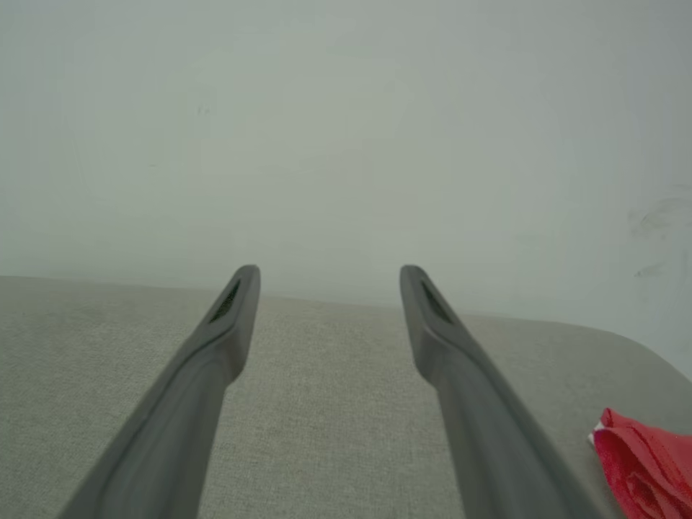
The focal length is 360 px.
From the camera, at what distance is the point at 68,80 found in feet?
1.88

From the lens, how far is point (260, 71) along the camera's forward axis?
540 millimetres

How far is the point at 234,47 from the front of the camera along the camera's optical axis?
0.53m

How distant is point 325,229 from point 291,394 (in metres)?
0.36

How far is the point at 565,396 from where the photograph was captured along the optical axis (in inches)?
13.35

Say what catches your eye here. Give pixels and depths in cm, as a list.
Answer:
- garment (680, 468): 21.7 cm

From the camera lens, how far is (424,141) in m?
0.56

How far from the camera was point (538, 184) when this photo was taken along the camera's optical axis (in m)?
0.56

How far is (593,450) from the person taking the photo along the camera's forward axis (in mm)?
283

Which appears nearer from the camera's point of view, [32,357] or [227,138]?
[32,357]

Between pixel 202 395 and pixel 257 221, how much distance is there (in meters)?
0.58

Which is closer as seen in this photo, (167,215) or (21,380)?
(21,380)

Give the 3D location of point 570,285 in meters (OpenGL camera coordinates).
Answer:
(0.377, -0.043, -0.615)

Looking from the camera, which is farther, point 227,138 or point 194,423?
point 227,138

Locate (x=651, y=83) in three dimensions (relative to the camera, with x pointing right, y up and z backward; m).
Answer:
(0.431, 0.248, -0.502)

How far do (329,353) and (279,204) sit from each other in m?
0.33

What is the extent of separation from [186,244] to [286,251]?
19.7 cm

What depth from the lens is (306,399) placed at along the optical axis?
0.30m
